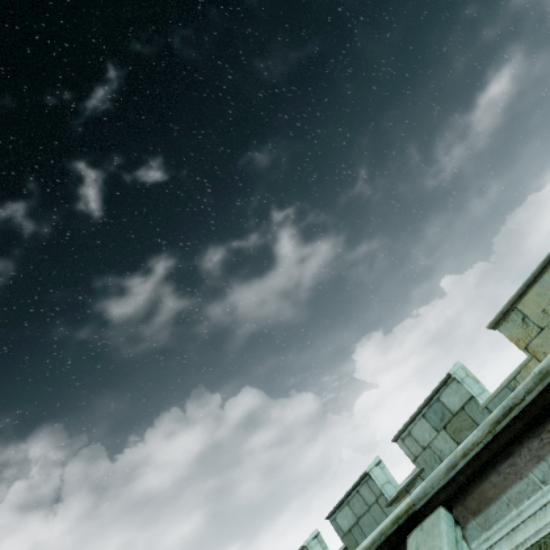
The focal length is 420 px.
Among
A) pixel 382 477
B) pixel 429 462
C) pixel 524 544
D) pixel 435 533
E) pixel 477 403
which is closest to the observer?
pixel 524 544

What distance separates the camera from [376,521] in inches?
402

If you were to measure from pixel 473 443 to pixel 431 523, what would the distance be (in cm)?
115

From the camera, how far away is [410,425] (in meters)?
9.22

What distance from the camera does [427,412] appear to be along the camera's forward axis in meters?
8.84

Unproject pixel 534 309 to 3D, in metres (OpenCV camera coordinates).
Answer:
(4.52, 0.58, 7.05)

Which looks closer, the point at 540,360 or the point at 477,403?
the point at 540,360

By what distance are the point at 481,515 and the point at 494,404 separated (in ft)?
12.7

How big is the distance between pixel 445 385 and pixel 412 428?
138 cm

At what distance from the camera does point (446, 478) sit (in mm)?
4501

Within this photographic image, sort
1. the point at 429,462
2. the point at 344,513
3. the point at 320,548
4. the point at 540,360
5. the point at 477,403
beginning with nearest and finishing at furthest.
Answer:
the point at 540,360 < the point at 477,403 < the point at 429,462 < the point at 344,513 < the point at 320,548

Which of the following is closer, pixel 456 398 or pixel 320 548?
pixel 456 398

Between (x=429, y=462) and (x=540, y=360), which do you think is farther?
(x=429, y=462)

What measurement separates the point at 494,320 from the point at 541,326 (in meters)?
0.77

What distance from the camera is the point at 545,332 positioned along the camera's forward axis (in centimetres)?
697

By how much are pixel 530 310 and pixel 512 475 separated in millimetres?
3918

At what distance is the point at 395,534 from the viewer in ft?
16.9

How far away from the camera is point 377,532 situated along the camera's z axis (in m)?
5.31

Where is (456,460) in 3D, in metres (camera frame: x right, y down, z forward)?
(1.91, 1.93, 4.40)

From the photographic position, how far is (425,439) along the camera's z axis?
8929 millimetres

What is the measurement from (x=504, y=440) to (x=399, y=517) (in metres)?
1.75

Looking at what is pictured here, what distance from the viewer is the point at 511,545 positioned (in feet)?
13.3

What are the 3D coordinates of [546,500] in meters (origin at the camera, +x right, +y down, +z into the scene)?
(2.50, 2.06, 3.81)
